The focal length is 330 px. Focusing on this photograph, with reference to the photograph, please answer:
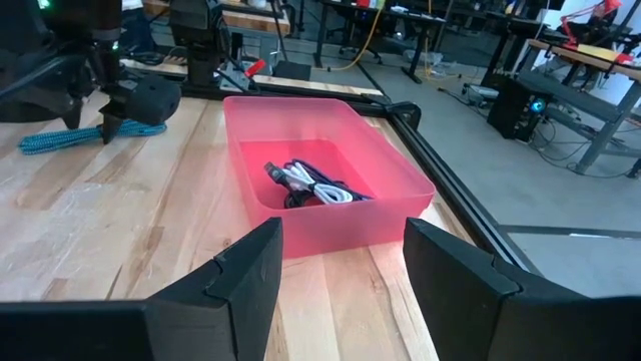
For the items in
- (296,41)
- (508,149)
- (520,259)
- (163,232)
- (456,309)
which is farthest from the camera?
(296,41)

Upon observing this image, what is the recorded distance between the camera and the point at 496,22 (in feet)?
14.012

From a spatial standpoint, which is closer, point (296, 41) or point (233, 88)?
point (233, 88)

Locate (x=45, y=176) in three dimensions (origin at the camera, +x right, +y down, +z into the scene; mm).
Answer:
(-297, -5, 352)

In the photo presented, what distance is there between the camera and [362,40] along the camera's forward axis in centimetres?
486.2

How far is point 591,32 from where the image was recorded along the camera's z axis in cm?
296.1

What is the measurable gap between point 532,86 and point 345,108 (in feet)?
10.788

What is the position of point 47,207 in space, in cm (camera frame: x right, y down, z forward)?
(-26.5, 2.5, 31.6)

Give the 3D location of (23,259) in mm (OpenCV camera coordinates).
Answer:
(-241, 63, 264)

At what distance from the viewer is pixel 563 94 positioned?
2969 mm

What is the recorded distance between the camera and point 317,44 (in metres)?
4.711

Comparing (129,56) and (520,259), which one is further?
(129,56)

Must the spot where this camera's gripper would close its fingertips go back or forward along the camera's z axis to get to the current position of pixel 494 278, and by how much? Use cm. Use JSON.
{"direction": "back", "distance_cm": 4.3}

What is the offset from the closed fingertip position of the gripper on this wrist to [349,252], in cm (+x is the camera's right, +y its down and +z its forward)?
(2.0, 5.3, 22.5)

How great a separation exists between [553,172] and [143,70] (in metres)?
2.975

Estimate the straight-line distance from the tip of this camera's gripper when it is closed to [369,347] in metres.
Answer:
0.180

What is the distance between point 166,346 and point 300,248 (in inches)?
10.66

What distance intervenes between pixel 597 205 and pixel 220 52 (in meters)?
2.726

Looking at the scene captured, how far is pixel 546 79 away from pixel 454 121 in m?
0.992

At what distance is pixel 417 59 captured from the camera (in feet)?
15.217

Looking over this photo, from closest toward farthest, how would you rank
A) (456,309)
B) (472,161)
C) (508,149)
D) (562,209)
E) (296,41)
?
(456,309) → (562,209) → (472,161) → (508,149) → (296,41)

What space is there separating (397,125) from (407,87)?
12.211 ft

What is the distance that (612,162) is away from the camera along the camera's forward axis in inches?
113.49

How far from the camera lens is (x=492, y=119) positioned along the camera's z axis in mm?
3334

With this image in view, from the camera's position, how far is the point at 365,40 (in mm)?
4801

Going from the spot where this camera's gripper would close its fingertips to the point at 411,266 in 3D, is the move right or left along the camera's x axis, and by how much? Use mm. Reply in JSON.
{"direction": "right", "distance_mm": 18}
